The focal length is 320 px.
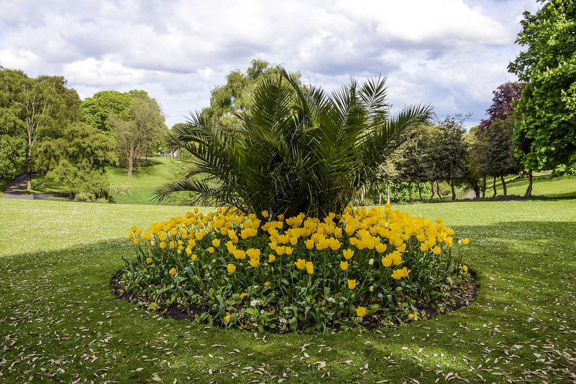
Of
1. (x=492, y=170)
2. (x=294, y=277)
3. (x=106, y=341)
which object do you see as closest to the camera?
(x=106, y=341)

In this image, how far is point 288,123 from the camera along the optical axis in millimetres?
5438

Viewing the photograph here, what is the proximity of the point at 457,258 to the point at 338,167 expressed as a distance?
116 inches

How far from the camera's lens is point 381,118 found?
216 inches

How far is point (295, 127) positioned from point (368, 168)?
1.43 m

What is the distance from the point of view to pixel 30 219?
44.9ft

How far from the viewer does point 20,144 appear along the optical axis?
31266 millimetres

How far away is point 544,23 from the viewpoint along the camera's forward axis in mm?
14797

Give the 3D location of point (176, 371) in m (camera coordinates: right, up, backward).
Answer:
(-1.03, -1.67, -2.94)

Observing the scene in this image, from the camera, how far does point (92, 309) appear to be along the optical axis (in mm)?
4387

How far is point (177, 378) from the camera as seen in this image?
286 cm

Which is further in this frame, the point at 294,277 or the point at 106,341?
the point at 294,277

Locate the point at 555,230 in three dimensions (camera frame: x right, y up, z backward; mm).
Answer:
(8616, -1244, -10164)

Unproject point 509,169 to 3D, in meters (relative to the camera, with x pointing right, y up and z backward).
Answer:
(17.27, 1.74, -24.61)

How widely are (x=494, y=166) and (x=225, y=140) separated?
2525 centimetres

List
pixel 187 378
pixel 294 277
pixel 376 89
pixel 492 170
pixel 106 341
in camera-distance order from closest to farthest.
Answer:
pixel 187 378, pixel 106 341, pixel 294 277, pixel 376 89, pixel 492 170

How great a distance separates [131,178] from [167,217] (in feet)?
111

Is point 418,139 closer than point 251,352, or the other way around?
point 251,352

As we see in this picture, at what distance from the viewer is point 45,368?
3.06m

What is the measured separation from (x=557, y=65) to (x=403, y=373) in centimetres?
1914

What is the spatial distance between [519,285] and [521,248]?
322 centimetres

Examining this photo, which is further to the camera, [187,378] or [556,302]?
[556,302]

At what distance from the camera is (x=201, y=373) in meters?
2.92
